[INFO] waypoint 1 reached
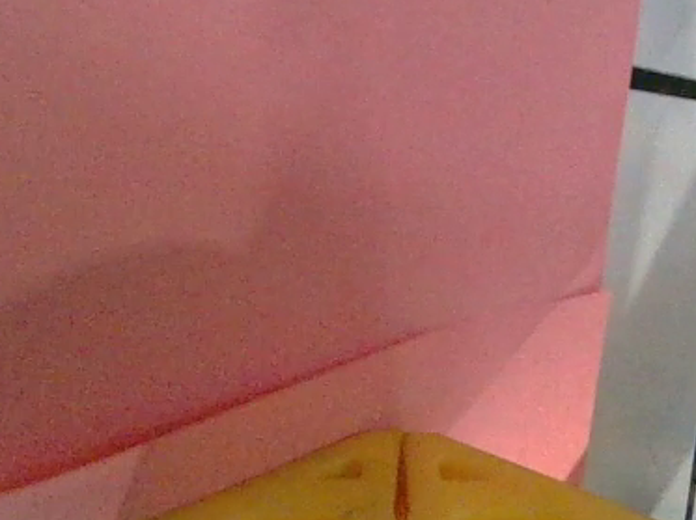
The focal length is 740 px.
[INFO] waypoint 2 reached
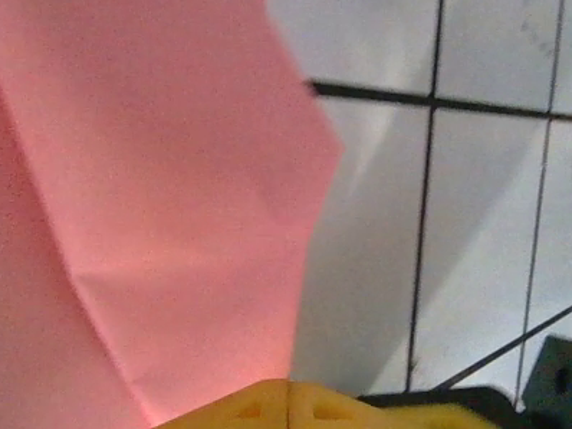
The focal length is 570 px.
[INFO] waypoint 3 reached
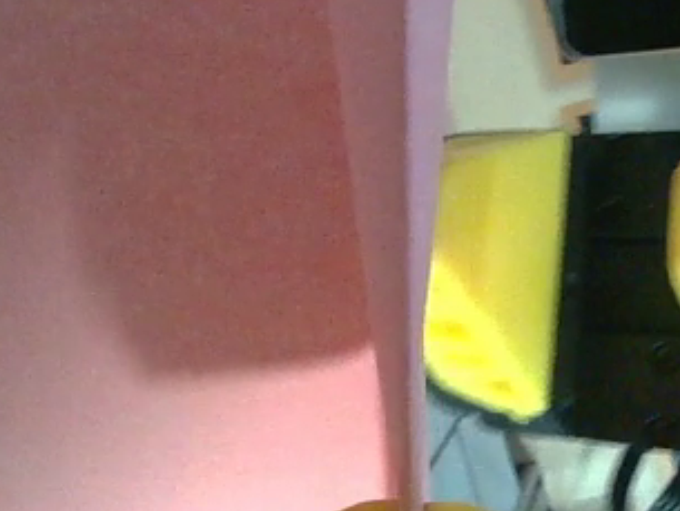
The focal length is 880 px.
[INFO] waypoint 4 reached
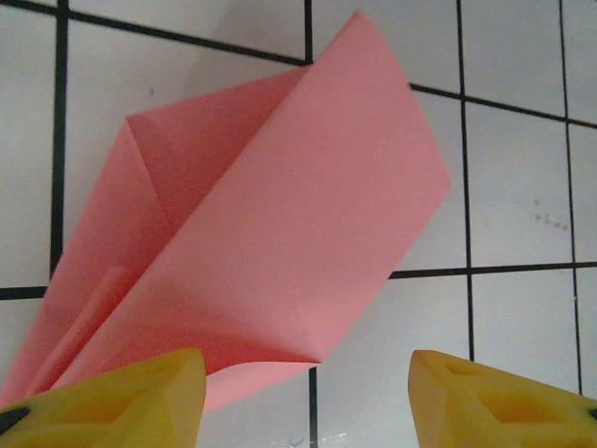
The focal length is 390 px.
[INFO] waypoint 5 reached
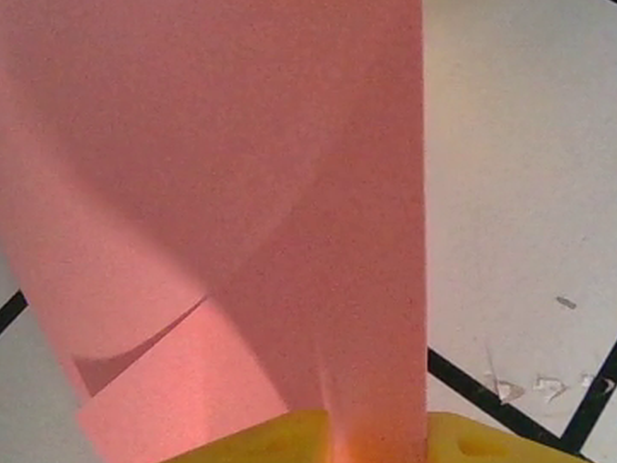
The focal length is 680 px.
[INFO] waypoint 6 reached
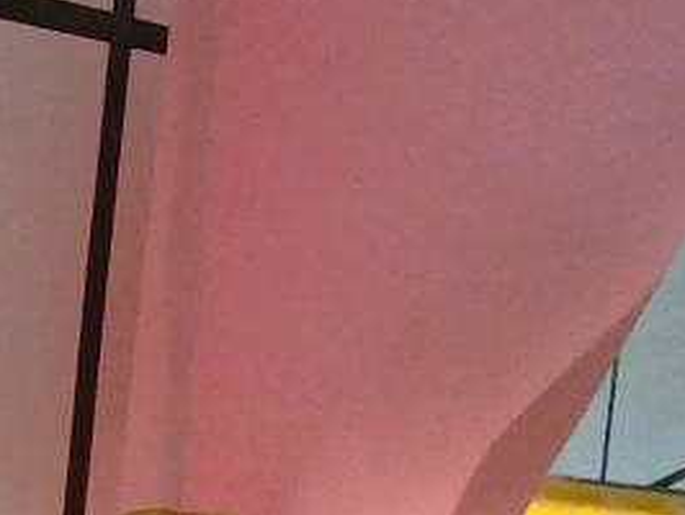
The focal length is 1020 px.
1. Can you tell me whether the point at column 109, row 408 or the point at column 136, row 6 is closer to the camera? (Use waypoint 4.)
The point at column 109, row 408.
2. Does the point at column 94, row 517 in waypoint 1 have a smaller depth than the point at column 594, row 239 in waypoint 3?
Yes.
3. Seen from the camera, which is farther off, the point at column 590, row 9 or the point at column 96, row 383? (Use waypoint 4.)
The point at column 590, row 9.
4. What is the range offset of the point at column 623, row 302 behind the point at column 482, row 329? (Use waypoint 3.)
About 1.5 in.
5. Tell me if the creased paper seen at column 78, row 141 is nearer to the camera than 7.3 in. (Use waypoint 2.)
Yes.
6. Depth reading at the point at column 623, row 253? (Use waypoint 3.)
About 7.4 in.
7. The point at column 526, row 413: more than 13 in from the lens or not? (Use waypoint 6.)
No.
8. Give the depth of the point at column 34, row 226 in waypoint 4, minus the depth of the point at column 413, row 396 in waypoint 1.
1.4 in.
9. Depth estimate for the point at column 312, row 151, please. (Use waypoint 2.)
About 5.4 in.
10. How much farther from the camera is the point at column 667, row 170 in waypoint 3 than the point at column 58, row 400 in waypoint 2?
3.4 in.
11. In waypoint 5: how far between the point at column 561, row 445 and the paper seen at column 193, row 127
About 3.4 in.
